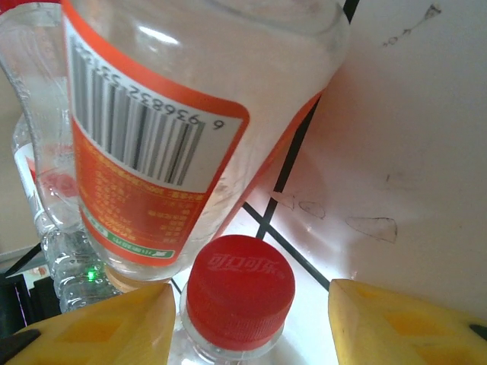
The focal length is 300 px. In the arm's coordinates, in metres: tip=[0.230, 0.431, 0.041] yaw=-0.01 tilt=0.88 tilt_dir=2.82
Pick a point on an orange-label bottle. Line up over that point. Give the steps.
Orange-label bottle: pixel (156, 141)
Where the gripper would land: (249, 296)
Offset right in the image ≈ 0.009 m (measured parallel to the ground, though from here the point appears left of the landing spot)
Offset up in the image ≈ 0.050 m
Image right, in the arm's axes = (cos(yaw), sin(yaw)) = (cos(-0.01), sin(-0.01)) = (1.000, -0.010)
Image up, in the arm's axes = (-sin(yaw), cos(yaw)) = (0.010, 1.000)
Move = offset right × image right + offset up × image up = 0.009 × (1.000, -0.010) + 0.050 × (0.010, 1.000) = (0.009, 0.050) m
Target = tip + move = (0.230, 0.431) + (0.009, 0.050) = (0.239, 0.481) m
Length of the move = √(0.009² + 0.050²) = 0.051 m
Lined up before the move (within 0.02 m)? 0.051 ≥ 0.02, so no
